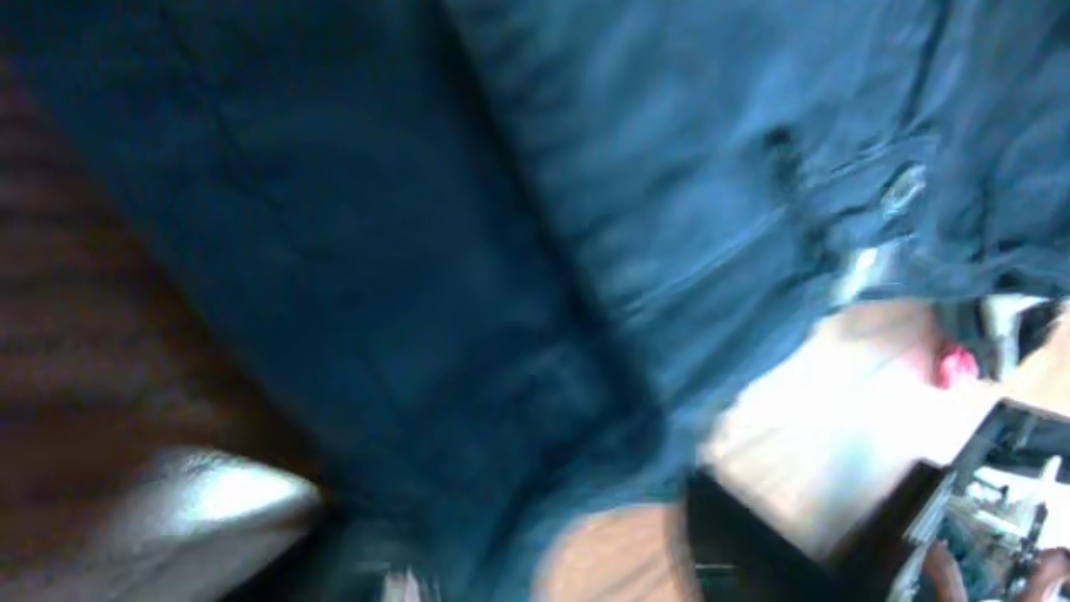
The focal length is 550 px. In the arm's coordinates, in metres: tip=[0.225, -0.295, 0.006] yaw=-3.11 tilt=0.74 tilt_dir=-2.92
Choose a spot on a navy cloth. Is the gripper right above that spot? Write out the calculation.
Navy cloth: at (507, 211)
Spot straight below the gripper: (492, 463)
Offset right in the picture ≈ 0.007 m
Offset up in the picture ≈ 0.047 m
Picture right, in the arm's axes = (cos(yaw), sin(yaw)) = (cos(-3.11), sin(-3.11)) = (-1.000, -0.032)
Picture up, in the arm's axes = (-sin(yaw), cos(yaw)) = (0.032, -1.000)
Move = offset right × picture right + offset up × picture up = 0.007 × (-1.000, -0.032) + 0.047 × (0.032, -1.000) = (-0.005, -0.047) m
Goal = tip + move = (0.225, -0.295) + (-0.005, -0.047) = (0.220, -0.342) m
Distance to move = √((-0.005)² + (-0.047)²) = 0.047 m
Lined up (within 0.02 m)? 0.047 ≥ 0.02, so no
